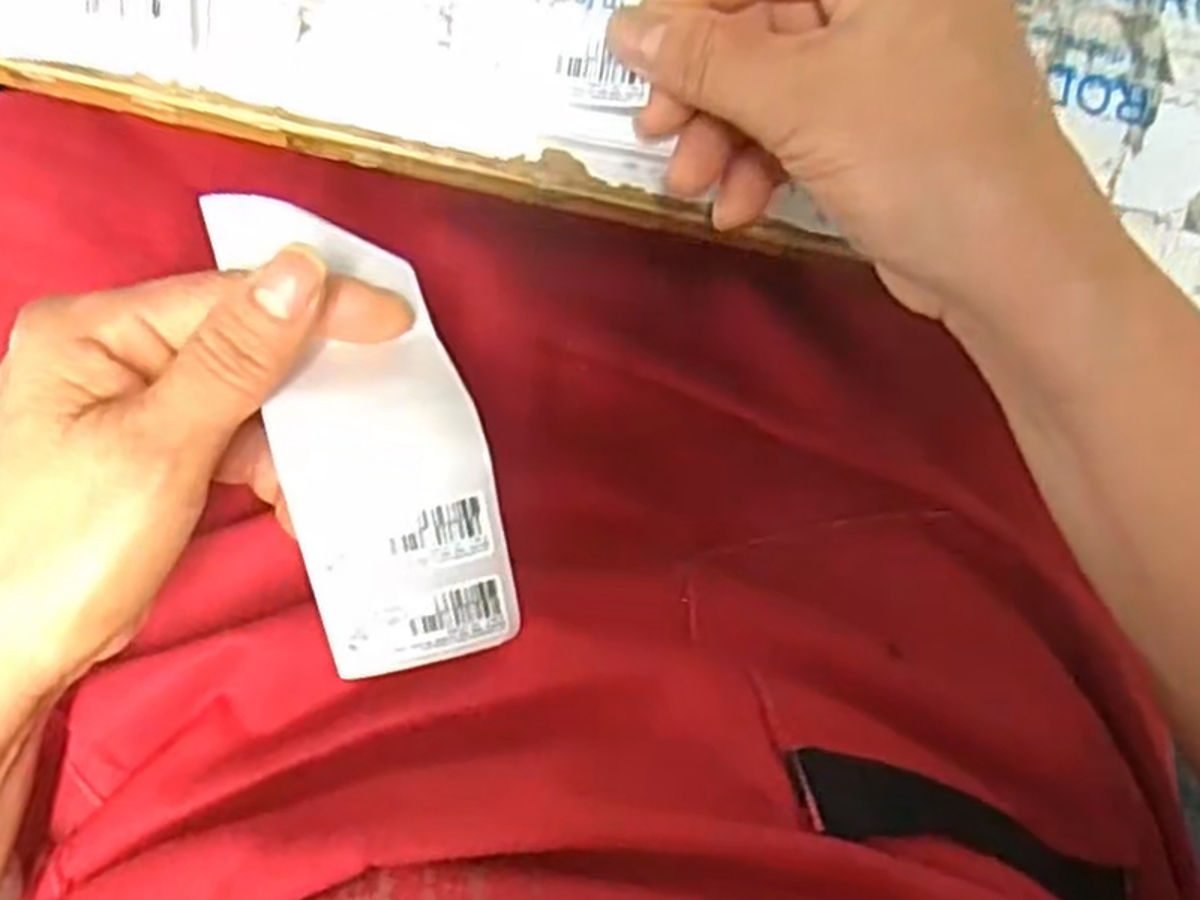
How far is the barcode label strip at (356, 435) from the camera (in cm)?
26.7
